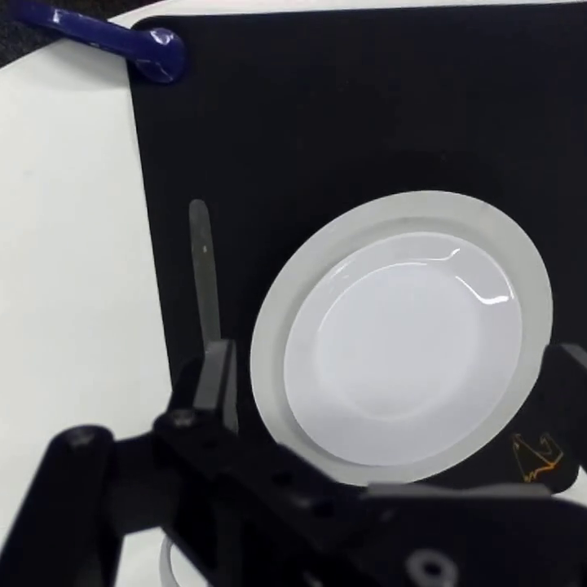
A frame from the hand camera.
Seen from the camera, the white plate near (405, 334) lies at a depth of 42.7 centimetres.
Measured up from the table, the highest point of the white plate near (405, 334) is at 2.8 centimetres.
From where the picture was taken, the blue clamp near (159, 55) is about 32.1 centimetres away.
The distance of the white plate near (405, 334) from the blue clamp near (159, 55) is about 26.0 centimetres.
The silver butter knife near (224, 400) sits 12.7 centimetres from the camera.
